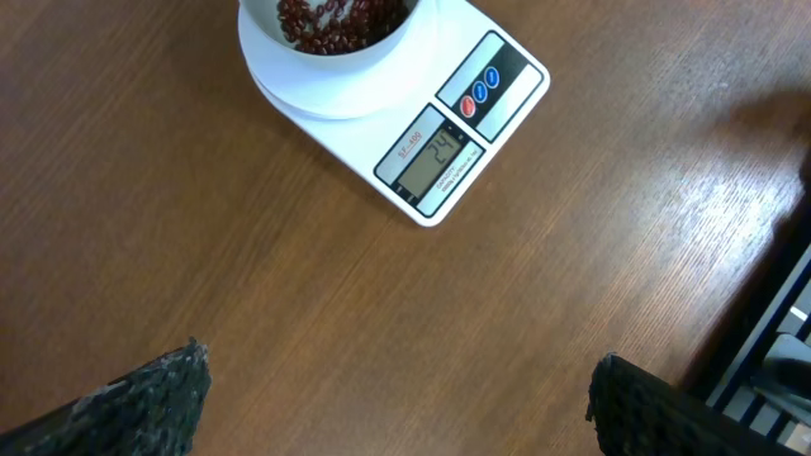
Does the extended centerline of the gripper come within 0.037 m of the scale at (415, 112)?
Yes
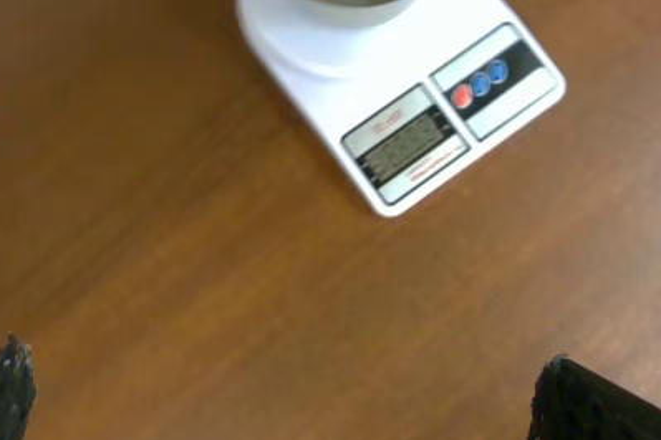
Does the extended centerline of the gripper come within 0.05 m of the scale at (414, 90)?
No
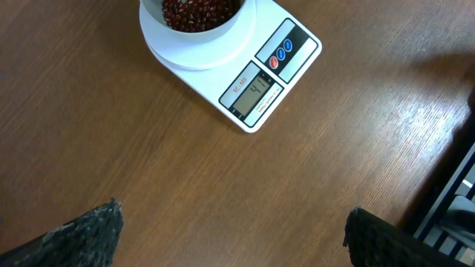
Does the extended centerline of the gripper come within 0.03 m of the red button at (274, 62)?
No
